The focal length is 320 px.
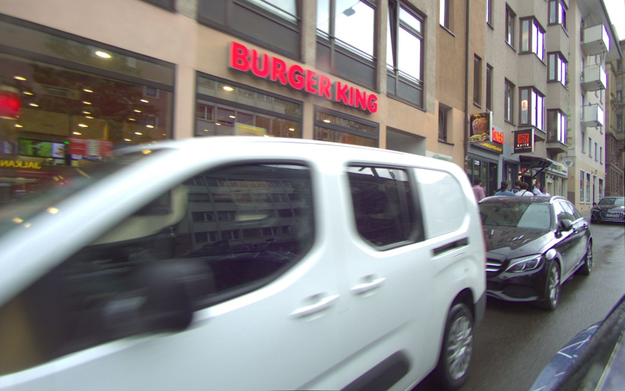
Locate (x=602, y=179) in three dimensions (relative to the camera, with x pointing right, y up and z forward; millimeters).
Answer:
(28144, 1166, 30880)

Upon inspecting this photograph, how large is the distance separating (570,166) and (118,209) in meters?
27.2

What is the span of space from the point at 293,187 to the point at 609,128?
45439mm

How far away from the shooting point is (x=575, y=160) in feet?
66.1

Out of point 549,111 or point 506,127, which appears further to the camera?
point 549,111

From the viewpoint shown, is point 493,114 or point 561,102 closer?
point 493,114

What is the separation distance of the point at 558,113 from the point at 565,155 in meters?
3.94

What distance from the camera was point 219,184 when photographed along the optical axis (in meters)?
1.22

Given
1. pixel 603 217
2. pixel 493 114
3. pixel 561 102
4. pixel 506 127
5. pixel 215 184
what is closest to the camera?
pixel 215 184

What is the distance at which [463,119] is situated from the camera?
36.7ft

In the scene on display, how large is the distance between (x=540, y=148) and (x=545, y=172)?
5.85ft

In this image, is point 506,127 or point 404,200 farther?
point 506,127

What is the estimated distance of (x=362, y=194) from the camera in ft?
5.97

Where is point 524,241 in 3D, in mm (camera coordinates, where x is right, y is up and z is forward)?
(2941, -653, 4386)

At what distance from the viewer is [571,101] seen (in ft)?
64.5

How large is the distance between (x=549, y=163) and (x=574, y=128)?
1160cm

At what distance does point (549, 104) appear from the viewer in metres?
18.4

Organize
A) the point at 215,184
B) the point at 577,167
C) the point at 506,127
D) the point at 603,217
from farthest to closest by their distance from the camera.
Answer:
the point at 577,167
the point at 603,217
the point at 506,127
the point at 215,184

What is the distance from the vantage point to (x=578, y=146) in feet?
78.3

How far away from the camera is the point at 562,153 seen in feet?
66.7

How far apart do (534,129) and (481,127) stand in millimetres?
4811

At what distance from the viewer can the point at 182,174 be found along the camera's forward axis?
113 cm

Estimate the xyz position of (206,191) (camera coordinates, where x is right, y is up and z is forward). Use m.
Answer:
(-0.38, 0.00, 1.21)
